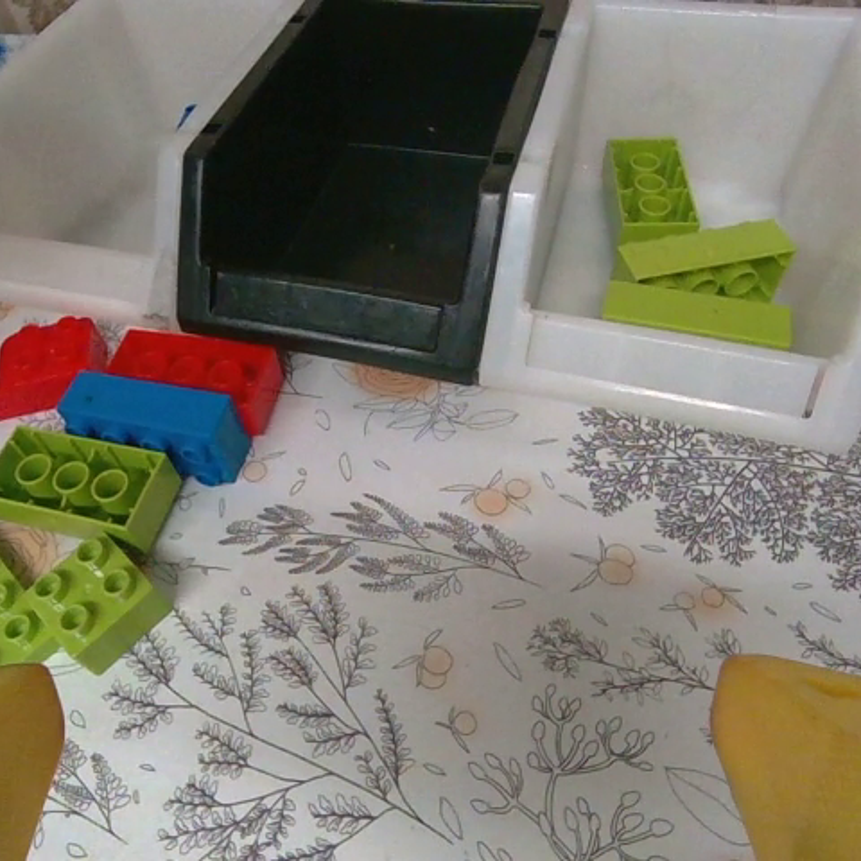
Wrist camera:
To get to the red lego @ column 235, row 368 in this view, which way must the lime brick @ column 95, row 600 slide, left or right?
right
In the image, to move the lime brick @ column 95, row 600 to the red lego @ column 235, row 368, is the direction down or up?
up
Answer right or left: which side of the long blue brick @ column 191, row 426 is the gripper on in the image?
right
